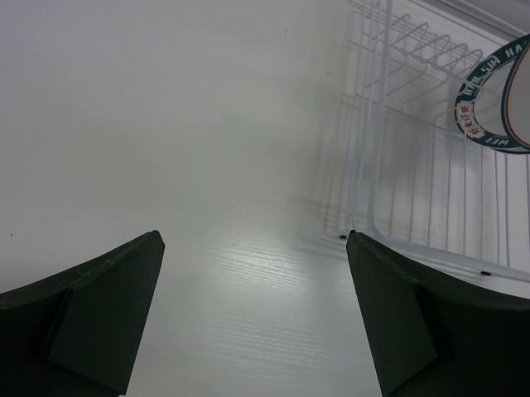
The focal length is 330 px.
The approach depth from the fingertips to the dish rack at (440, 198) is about 221mm.
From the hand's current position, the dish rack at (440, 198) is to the right.
